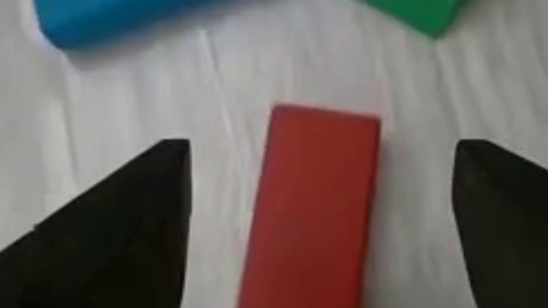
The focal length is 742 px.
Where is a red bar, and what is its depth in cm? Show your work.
Position in the image: (307, 279)
Opposite edges: (243, 274), (360, 292)
Apparent span = sqrt((360 - 243)^2 + (292 - 274)^2) = 118 px
Real span: about 2.4 cm
Distance = focal length * real span / apparent span = 742 * 2.4 / 118 = 15.1 cm
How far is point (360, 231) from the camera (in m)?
0.152
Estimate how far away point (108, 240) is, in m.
0.073
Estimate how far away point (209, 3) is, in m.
0.196
